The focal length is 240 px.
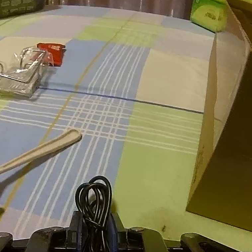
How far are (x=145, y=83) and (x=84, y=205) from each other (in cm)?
22.4

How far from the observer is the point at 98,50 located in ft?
1.337

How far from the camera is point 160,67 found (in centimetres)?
37.8

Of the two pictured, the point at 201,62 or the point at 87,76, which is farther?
the point at 201,62

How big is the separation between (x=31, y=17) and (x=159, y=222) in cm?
58.6

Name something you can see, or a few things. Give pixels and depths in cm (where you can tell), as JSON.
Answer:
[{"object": "spoon", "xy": [36, 155], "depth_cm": 21.0}, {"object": "coiled black cable", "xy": [93, 191]}]

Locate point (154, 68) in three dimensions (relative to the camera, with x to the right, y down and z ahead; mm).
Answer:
(44, -87, 372)

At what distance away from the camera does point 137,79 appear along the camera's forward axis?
0.341m

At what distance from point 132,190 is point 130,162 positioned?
3.0cm

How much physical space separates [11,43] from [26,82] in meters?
0.193

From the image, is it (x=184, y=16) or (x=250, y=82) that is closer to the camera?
(x=250, y=82)

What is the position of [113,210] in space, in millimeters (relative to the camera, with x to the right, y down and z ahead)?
(-9, 64, 181)

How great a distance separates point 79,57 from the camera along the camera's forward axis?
0.381m

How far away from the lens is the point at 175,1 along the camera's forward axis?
4.276ft

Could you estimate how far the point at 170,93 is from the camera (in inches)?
12.65

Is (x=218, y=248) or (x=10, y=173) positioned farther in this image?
(x=10, y=173)

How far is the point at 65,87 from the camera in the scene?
0.309m

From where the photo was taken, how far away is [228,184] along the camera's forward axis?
15.5cm
